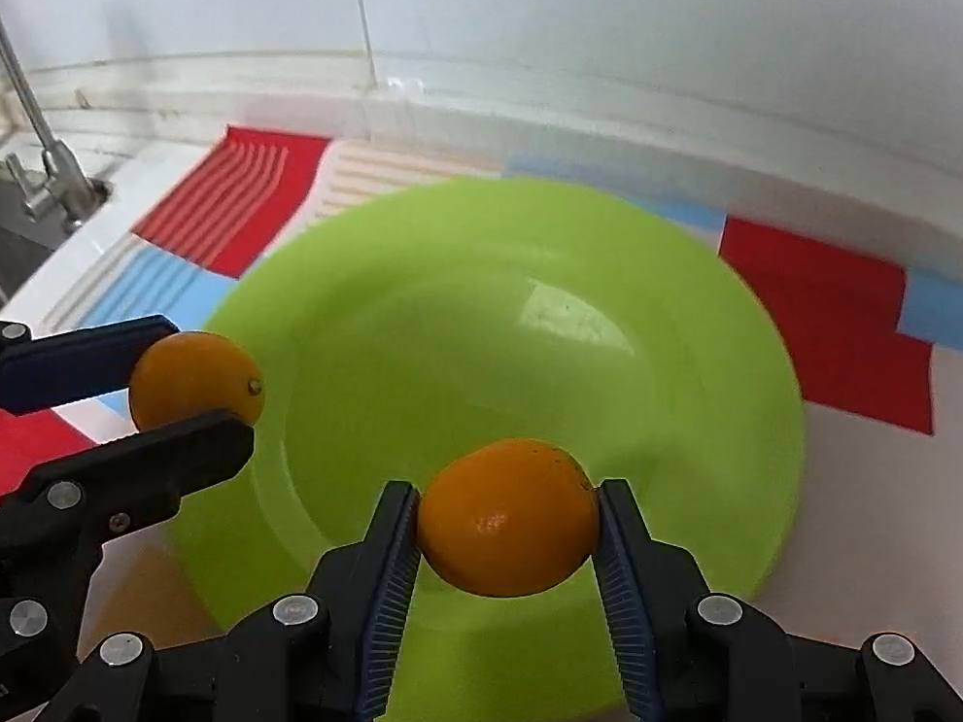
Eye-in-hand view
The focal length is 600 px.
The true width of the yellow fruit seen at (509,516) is 3.4 centimeters.
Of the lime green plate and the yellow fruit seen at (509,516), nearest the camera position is the yellow fruit.
